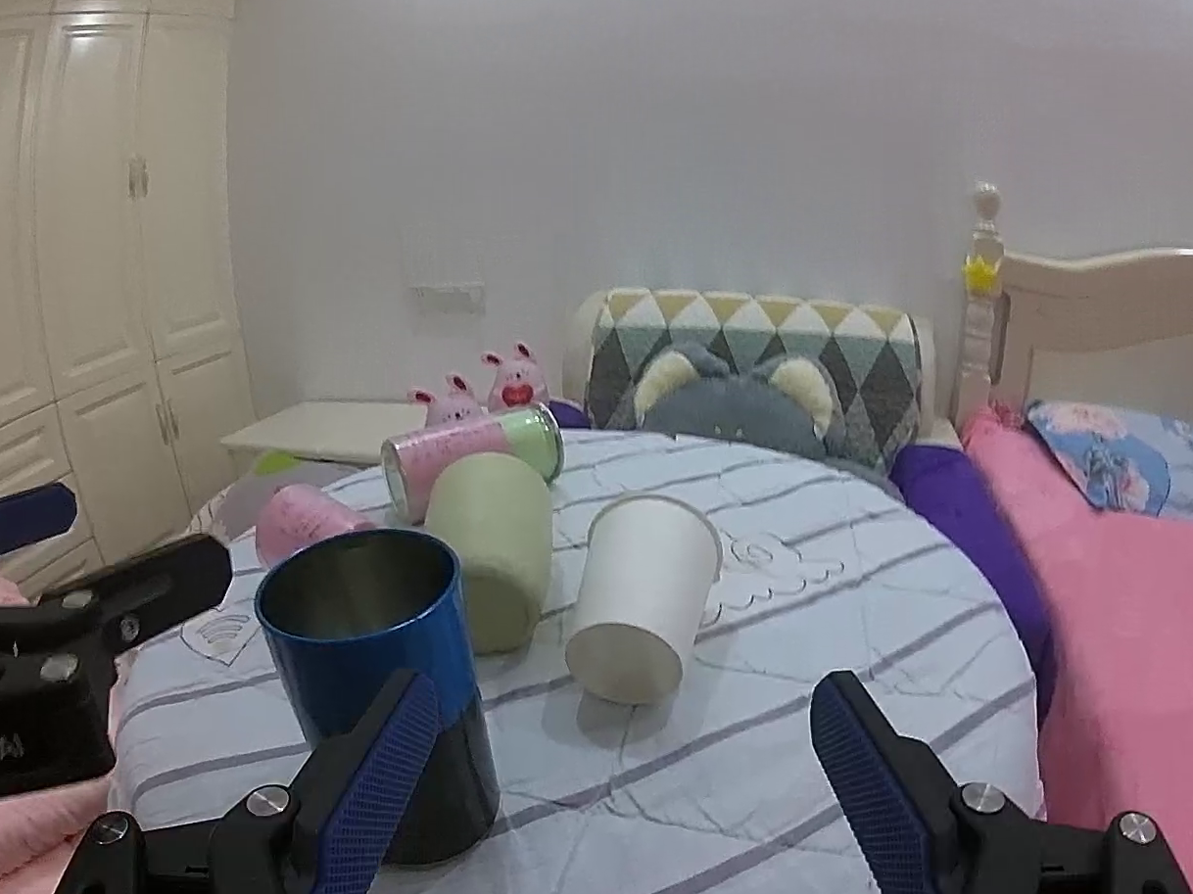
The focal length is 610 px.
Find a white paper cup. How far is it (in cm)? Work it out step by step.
Pixel: (656, 552)
Edges: (621, 703), (666, 497)
Size in the image = sqrt((666 - 621)^2 + (703 - 497)^2) = 211 px
Real size: about 10.4 cm
Distance = focal length * real size / size in the image = 610 * 10.4 / 211 = 30.1 cm
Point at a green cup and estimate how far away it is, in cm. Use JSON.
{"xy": [487, 512], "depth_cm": 31.2}
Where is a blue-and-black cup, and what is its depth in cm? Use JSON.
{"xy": [351, 610], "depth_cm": 19.6}
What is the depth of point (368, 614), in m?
0.199
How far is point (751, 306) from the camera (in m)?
1.162
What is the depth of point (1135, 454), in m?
0.794
